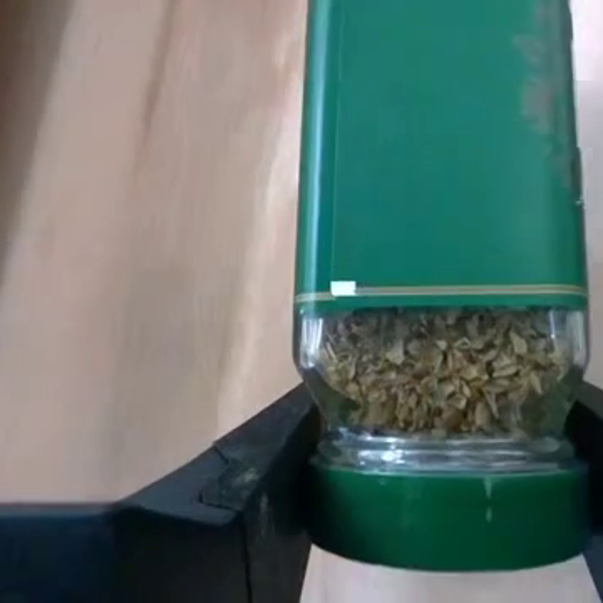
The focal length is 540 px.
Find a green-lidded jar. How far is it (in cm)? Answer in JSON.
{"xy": [439, 327], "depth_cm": 7.7}
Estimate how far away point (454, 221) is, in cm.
7.7
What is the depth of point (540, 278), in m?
0.076
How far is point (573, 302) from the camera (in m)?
0.077
